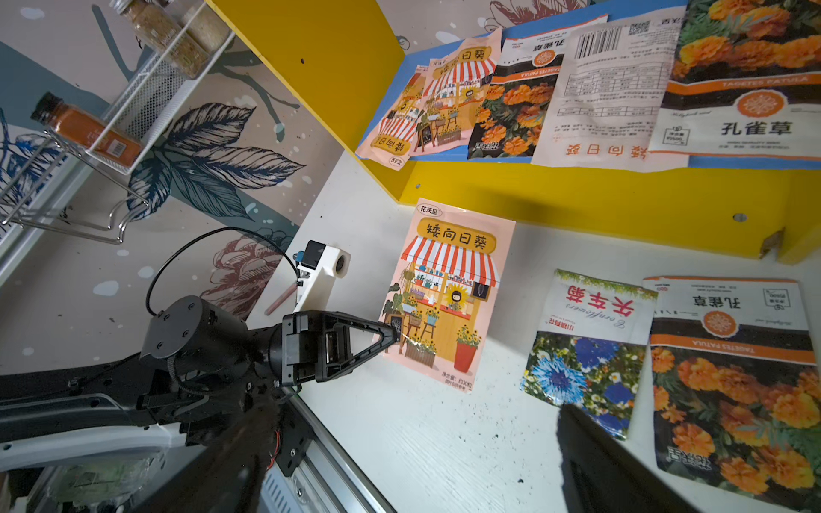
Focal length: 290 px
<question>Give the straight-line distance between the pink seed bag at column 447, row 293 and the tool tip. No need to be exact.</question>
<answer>214 mm</answer>
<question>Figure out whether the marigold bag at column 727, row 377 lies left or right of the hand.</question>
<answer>right</answer>
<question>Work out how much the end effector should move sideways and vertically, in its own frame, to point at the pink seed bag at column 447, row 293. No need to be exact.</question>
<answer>right by 36 mm, then down by 84 mm</answer>
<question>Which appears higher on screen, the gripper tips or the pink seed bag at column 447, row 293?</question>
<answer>the pink seed bag at column 447, row 293</answer>
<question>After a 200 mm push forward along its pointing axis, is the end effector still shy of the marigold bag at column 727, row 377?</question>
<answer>nope</answer>
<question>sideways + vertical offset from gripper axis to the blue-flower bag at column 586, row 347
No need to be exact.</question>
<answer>right by 195 mm, then down by 146 mm</answer>
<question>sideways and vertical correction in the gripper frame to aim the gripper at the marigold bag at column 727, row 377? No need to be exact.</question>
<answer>right by 287 mm, then down by 124 mm</answer>
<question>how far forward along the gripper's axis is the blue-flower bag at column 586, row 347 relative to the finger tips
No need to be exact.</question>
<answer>186 mm</answer>
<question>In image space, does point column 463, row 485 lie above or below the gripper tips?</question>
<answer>below</answer>
